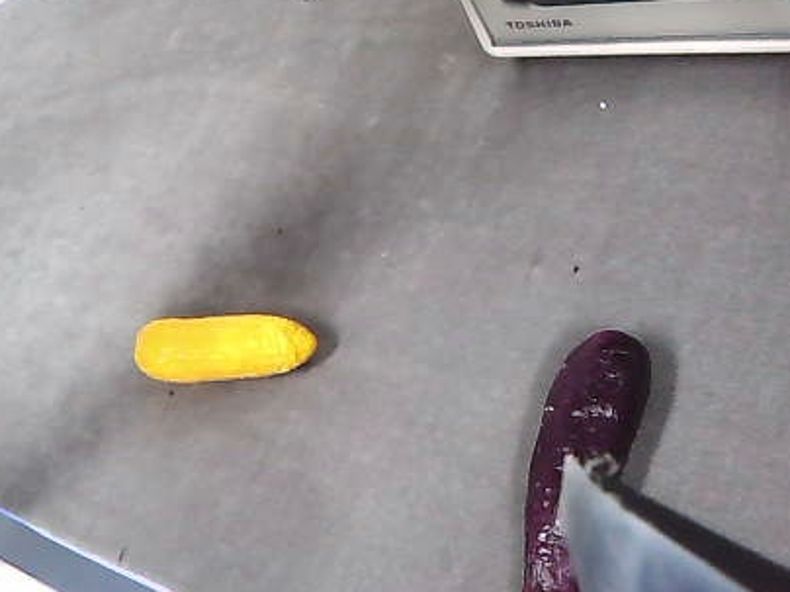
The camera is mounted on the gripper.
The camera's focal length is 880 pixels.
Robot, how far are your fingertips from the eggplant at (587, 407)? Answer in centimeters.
roughly 33.5 centimeters
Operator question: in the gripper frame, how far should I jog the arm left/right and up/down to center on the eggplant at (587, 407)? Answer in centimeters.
right: 15.4 centimeters, down: 12.6 centimeters
